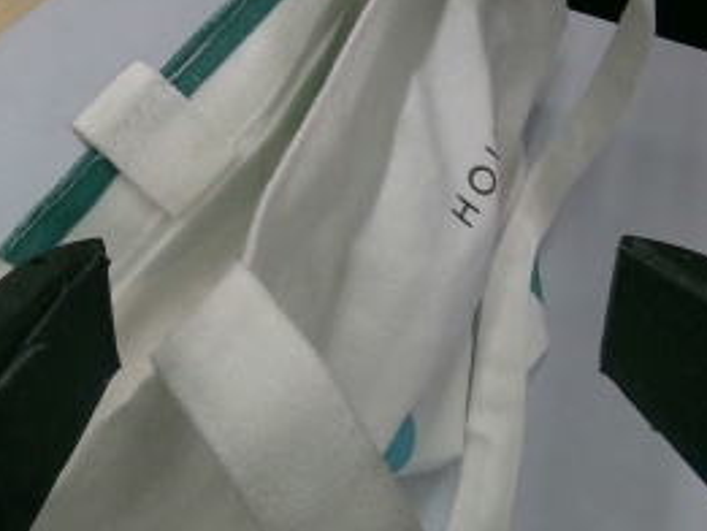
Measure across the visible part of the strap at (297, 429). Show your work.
Actual size ≈ 1.9 cm
Endpoints: (227, 475), (343, 400)
Size in the image = √((343 - 227)² + (475 - 400)²) = 138 px
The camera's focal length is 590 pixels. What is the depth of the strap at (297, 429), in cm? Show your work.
Depth = focal length × actual size / size in the image = 590 × 1.9 / 138 = 8.1 cm
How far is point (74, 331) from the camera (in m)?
0.080
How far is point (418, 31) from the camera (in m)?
0.170
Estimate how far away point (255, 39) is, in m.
0.152
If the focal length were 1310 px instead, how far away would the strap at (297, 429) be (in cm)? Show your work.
Depth = focal length × actual size / size in the image = 1310 × 1.9 / 138 = 18.0 cm
